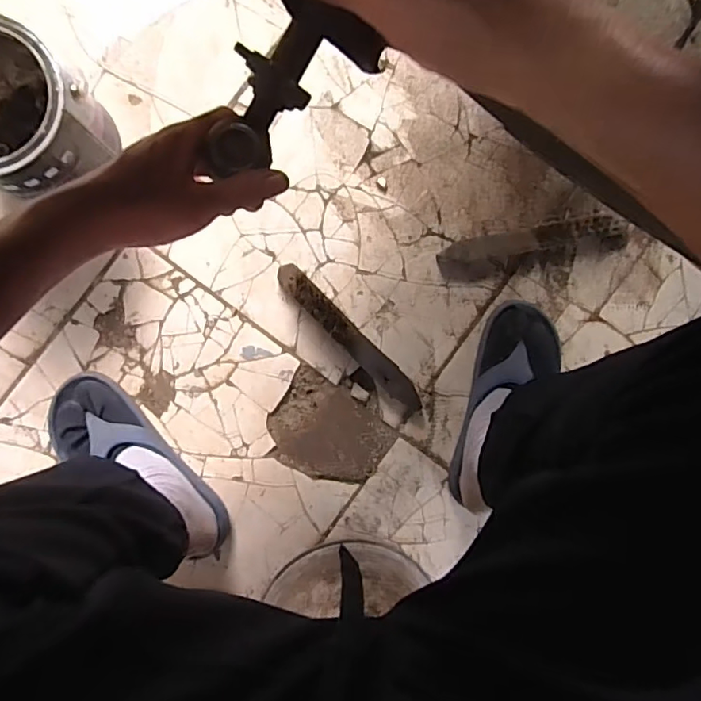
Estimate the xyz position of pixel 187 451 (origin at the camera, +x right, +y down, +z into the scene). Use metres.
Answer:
(-0.196, 0.120, 0.647)

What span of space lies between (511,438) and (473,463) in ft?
0.330

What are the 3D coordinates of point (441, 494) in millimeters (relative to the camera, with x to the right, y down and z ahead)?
(112, 175, 661)

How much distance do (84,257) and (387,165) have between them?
450mm

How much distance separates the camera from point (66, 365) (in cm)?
63.7

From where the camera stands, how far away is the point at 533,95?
0.250 metres

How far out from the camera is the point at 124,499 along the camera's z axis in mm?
448

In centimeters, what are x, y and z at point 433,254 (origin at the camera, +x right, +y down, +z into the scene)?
(10.5, -12.1, 67.0)

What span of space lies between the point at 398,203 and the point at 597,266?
0.880ft

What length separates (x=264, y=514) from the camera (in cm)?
65.0

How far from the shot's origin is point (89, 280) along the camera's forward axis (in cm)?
64.6

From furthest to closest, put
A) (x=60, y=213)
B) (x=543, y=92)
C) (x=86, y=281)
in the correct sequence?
(x=86, y=281) > (x=60, y=213) > (x=543, y=92)

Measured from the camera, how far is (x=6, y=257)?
0.266 meters

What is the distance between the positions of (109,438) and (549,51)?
21.13 inches

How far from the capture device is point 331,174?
0.660 m

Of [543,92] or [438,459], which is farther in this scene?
[438,459]

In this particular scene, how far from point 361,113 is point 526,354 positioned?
0.357 m

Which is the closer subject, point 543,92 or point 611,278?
point 543,92

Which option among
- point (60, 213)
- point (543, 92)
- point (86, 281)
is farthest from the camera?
point (86, 281)

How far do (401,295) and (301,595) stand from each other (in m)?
0.359

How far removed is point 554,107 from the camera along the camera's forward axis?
0.246 m

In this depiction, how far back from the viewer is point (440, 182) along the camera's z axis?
2.195ft

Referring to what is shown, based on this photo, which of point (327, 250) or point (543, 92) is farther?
point (327, 250)
